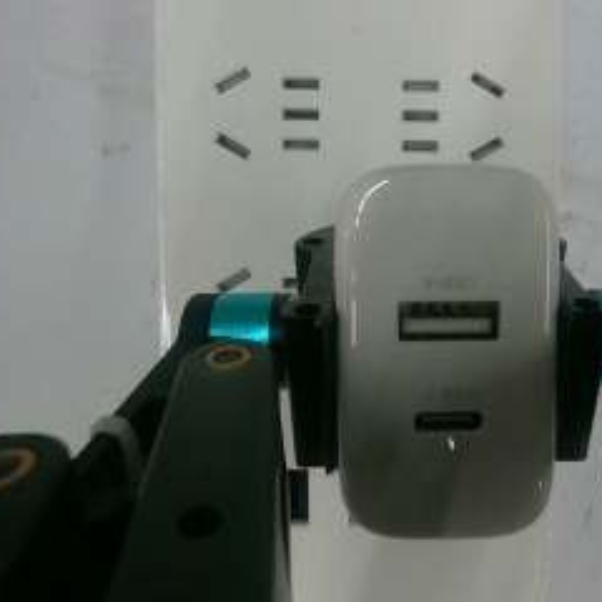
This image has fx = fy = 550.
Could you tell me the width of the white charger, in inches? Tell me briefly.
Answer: 1.4 inches wide.
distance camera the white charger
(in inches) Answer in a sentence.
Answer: The depth is 3.4 inches.
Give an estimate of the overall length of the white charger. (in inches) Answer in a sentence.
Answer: It measures roughly 2.4 inches.
